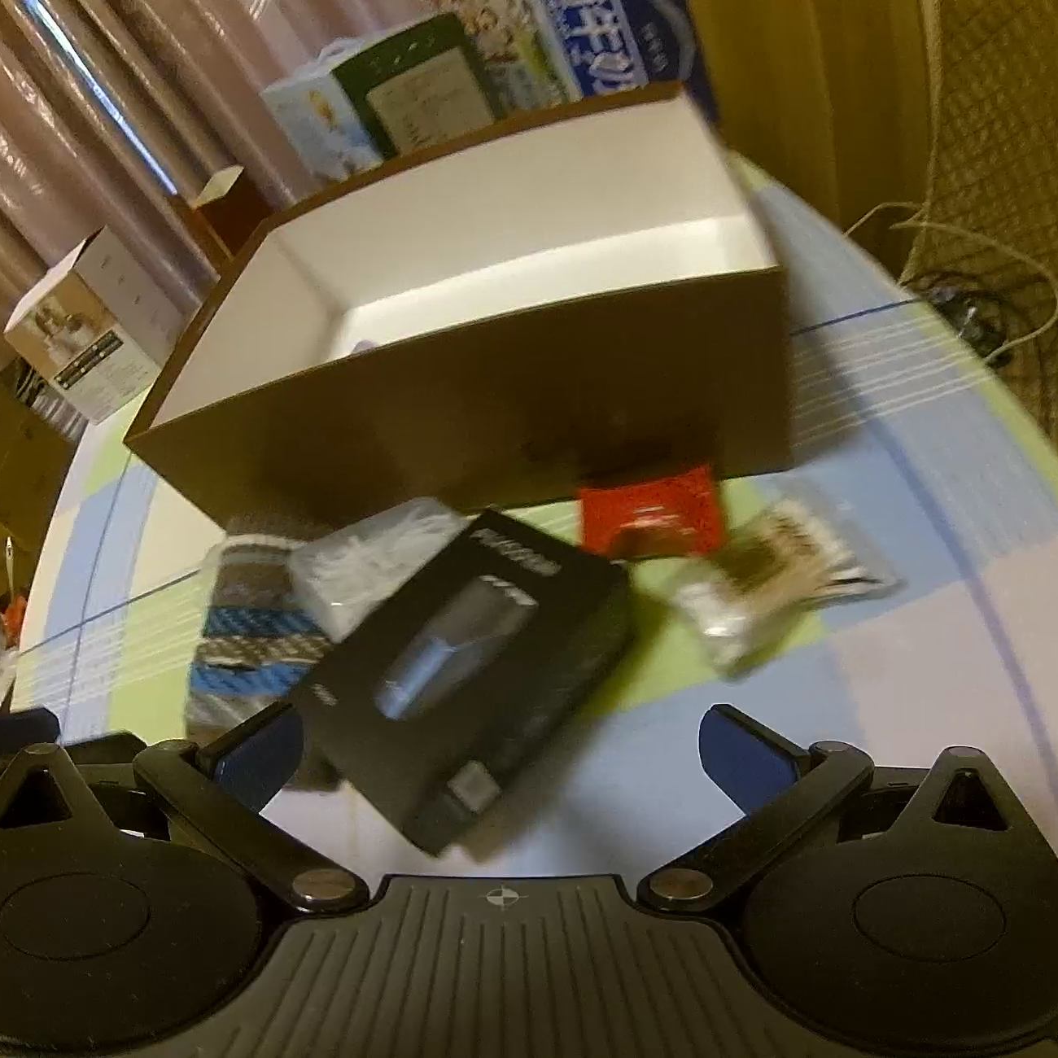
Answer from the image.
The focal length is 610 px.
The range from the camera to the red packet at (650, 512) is 26 cm.
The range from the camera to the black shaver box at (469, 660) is 22 cm.
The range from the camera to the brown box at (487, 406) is 25 cm.
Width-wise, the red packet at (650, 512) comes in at 3 cm.
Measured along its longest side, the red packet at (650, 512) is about 7 cm.
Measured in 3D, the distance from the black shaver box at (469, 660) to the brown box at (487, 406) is 11 cm.
